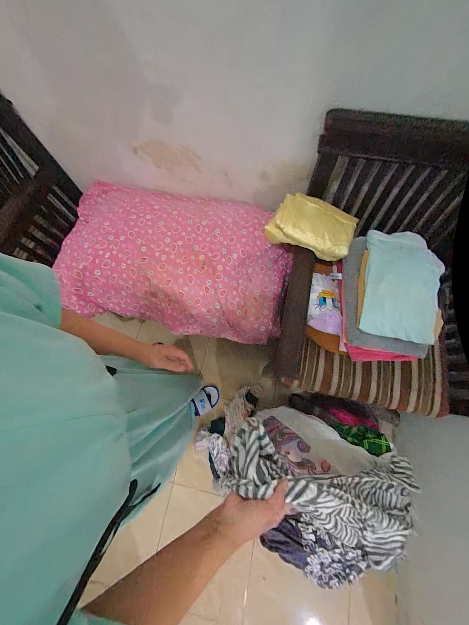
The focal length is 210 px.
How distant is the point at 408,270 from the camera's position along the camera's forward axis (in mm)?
551

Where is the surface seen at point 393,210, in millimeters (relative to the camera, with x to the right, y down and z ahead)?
(517, -332, 693)

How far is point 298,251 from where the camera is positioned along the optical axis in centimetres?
80.0

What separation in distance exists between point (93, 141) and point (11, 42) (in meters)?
0.254

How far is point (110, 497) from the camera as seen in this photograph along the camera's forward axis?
0.214m

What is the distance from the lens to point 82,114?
2.417 ft

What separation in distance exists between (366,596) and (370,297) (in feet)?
3.978

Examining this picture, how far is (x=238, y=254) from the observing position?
0.720m

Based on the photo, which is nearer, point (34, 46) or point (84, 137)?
point (34, 46)

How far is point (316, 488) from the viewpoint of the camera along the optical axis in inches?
14.25

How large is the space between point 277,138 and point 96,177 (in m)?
0.810

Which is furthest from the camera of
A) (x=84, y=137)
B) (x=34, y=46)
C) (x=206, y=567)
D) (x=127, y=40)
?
(x=84, y=137)

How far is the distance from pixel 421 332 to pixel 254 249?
52.4 cm

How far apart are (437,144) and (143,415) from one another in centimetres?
95.2

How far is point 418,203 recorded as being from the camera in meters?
0.657

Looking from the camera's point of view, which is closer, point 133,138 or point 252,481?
point 252,481

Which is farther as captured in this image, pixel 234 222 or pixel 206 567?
pixel 234 222

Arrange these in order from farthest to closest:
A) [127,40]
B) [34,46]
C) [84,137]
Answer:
1. [84,137]
2. [34,46]
3. [127,40]

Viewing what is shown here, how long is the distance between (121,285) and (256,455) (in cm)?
62.1

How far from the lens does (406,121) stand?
0.499 m

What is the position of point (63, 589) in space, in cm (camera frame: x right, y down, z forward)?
(-11.2, 18.2, 14.0)

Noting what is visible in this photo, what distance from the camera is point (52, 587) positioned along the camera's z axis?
13.5 centimetres

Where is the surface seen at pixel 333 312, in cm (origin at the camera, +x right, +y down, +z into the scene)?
(31.5, 0.1, 67.7)
